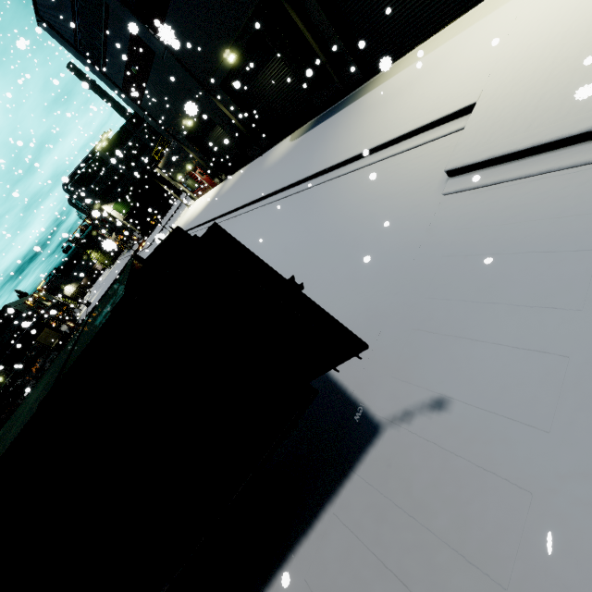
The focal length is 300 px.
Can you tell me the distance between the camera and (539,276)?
3764 mm

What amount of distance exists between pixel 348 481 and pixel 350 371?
1.62 m

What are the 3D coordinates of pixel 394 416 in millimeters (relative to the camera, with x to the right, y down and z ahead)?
(1360, 1666, 4086)

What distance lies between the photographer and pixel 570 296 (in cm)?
341

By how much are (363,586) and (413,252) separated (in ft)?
15.9

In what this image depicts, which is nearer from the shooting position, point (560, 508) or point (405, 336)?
point (560, 508)

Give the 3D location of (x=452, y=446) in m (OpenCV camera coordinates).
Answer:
(1.80, 1.73, 3.40)

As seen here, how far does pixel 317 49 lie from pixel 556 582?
53.1 ft

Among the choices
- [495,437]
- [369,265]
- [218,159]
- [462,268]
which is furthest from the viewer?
[218,159]

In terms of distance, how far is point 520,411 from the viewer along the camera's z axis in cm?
315

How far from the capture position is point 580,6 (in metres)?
5.63

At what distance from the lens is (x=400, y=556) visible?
3.20m

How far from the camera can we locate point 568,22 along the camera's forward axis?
221 inches

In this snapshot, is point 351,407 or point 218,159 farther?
point 218,159

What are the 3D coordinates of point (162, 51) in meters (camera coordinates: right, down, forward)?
(-7.48, -13.69, 16.56)

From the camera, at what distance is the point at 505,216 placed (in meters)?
4.59

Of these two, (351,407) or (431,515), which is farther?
(351,407)

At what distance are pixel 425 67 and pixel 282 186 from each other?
6.27 m

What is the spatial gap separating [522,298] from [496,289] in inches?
13.6

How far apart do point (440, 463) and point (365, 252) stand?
4306 mm

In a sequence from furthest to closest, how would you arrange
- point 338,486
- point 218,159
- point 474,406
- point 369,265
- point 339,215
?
point 218,159
point 339,215
point 369,265
point 338,486
point 474,406

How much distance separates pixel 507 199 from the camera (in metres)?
4.73

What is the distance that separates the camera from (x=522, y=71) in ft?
19.0
